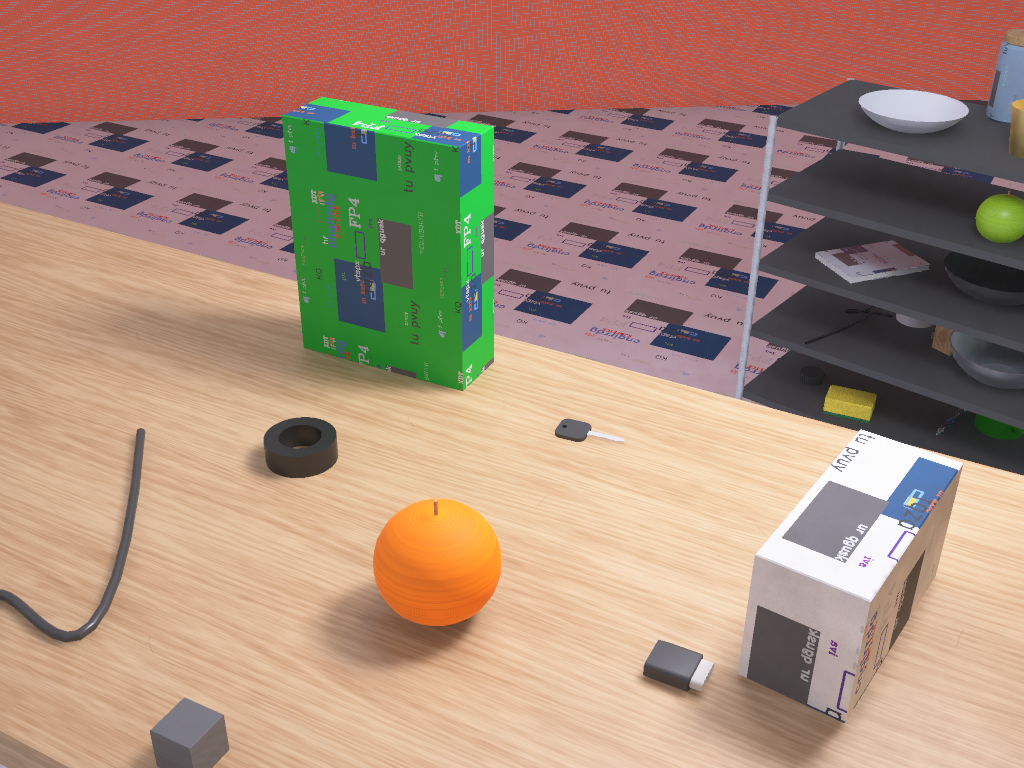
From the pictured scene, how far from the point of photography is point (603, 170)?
383.9 centimetres

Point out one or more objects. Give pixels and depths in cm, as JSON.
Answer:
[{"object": "box", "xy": [847, 572], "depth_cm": 63.5}, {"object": "cube", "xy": [189, 737], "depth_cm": 61.4}]

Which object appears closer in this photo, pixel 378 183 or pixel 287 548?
pixel 287 548

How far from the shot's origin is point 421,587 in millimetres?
687

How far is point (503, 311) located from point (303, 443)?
2.08 metres

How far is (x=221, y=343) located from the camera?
1038 mm

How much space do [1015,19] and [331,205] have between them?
13.706ft

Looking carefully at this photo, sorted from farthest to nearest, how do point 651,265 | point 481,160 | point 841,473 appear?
point 651,265 > point 481,160 > point 841,473

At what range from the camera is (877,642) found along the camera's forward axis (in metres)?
0.67

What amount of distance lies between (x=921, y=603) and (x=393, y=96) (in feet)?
12.48

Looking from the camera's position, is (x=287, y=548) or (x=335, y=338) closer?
(x=287, y=548)

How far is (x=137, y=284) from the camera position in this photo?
3.737 feet

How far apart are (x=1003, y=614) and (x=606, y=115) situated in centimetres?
376.8

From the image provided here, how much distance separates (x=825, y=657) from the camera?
64.9 centimetres

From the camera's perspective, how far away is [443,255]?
0.92 m

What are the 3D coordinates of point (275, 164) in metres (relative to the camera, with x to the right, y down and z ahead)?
(-0.778, -0.722, 3.863)

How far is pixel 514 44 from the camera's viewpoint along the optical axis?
4.24m

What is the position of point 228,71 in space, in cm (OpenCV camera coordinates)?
(-101.1, -111.4, 418.8)
